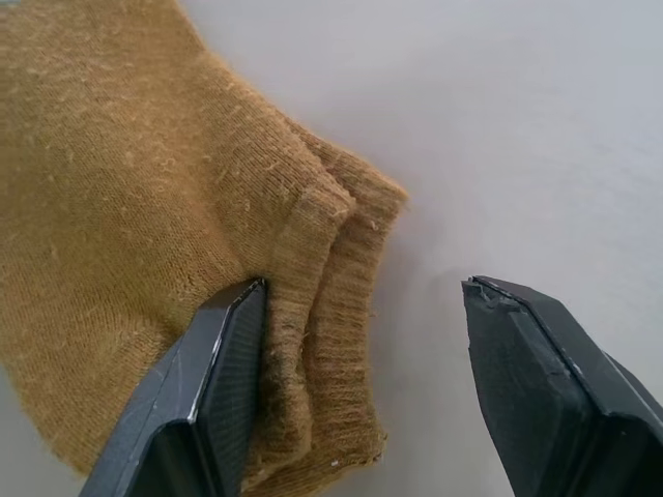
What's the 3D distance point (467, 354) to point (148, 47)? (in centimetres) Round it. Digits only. 12
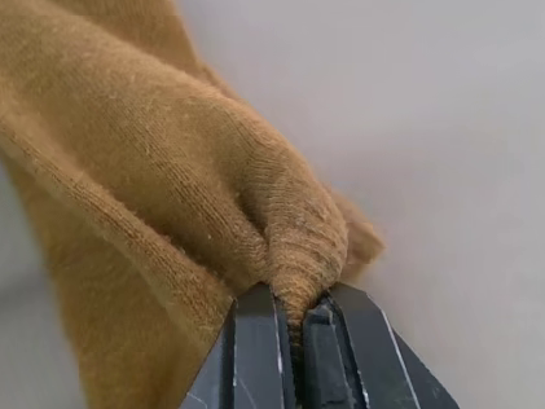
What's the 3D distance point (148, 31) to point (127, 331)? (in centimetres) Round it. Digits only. 9
